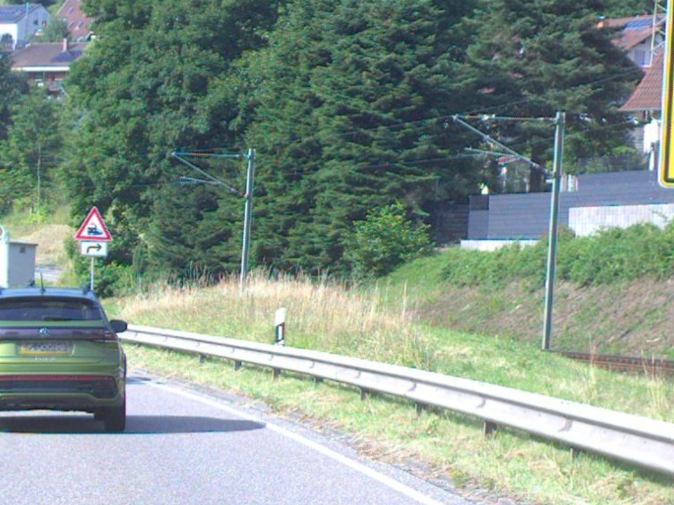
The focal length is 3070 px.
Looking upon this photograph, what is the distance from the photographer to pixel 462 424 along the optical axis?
91.3 ft

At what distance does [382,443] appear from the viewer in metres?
28.9

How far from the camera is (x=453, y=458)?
2545cm

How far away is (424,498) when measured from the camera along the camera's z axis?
2192 cm

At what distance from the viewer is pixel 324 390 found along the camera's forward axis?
36.3 meters

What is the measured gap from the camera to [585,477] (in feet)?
68.8

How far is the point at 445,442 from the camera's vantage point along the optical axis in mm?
26364

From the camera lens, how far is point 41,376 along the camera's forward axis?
30.3 metres
